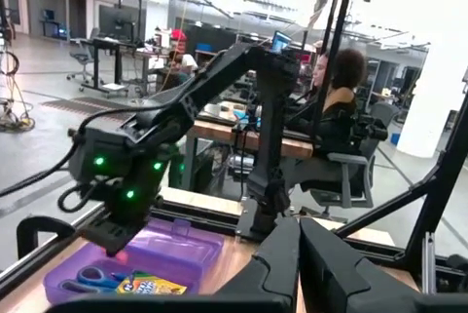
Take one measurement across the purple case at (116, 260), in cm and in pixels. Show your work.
Actual size ≈ 27.9 cm
Endpoints: (60, 265), (219, 253)
Size in pixels = √((219 - 60)² + (265 - 253)²) = 159 px
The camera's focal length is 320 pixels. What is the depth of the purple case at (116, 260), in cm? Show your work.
Distance from the camera = focal length · actual size / size in pixels = 320 · 27.9 / 159 = 56.2 cm
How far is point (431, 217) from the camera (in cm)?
69.7
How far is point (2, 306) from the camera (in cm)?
45.6
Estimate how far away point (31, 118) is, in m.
3.773
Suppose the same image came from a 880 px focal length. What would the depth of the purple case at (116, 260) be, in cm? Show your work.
Distance from the camera = focal length · actual size / size in pixels = 880 · 27.9 / 159 = 154.4 cm
